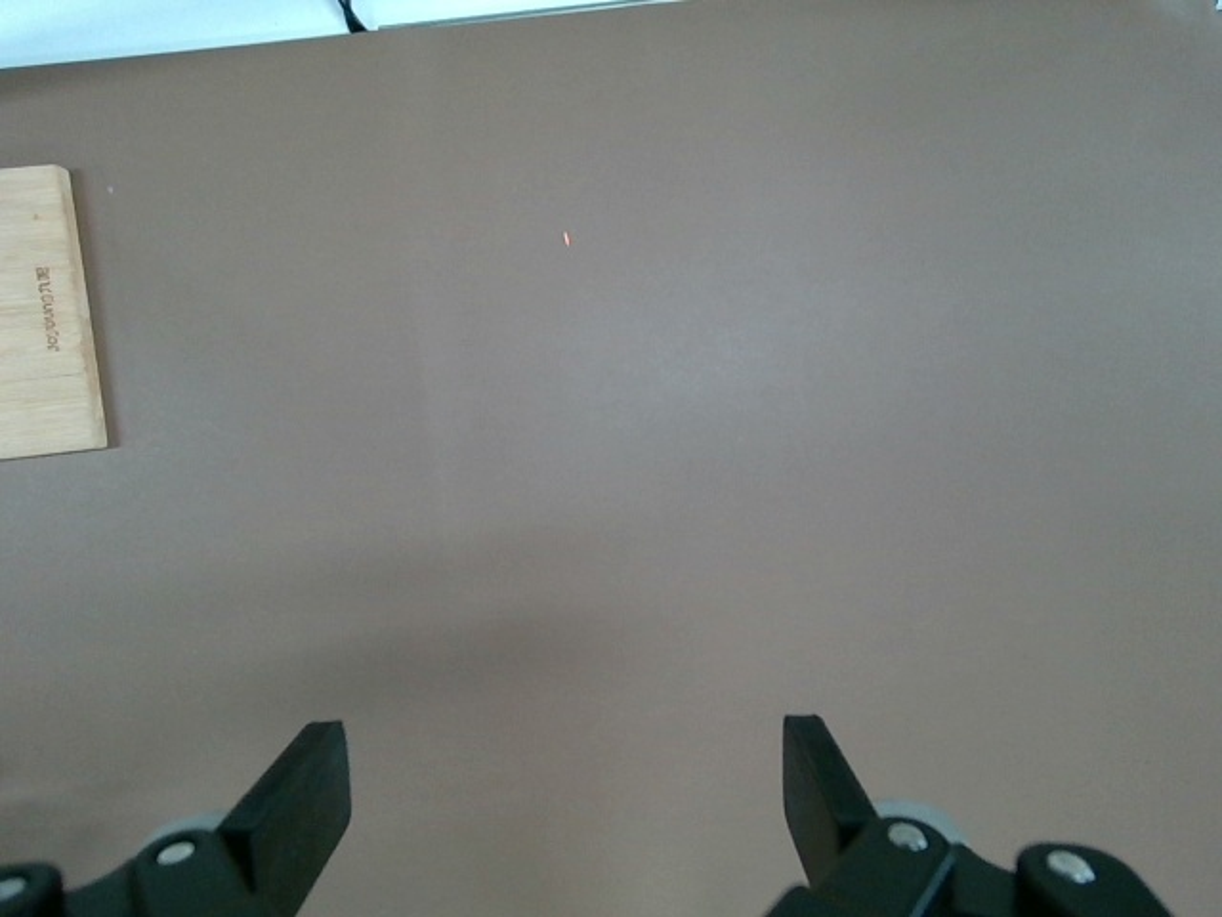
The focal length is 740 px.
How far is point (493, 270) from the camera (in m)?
0.641
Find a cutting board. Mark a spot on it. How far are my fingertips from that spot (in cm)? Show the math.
Where the fingertips would meet: at (567, 730), depth ≈ 16.4 cm
Cutting board: at (48, 363), depth ≈ 62.4 cm
Forward = object depth − fingertip depth = 62.4 − 16.4 = 46.0 cm
Right of the fingertips ≈ -47.3 cm
Down from the fingertips ≈ -14.3 cm
Total distance = √(forward² + right² + down²) = √(46.0² + (-47.3)² + (-14.3)²) = 67.5 cm
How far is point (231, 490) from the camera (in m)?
0.640
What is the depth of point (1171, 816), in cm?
66.8
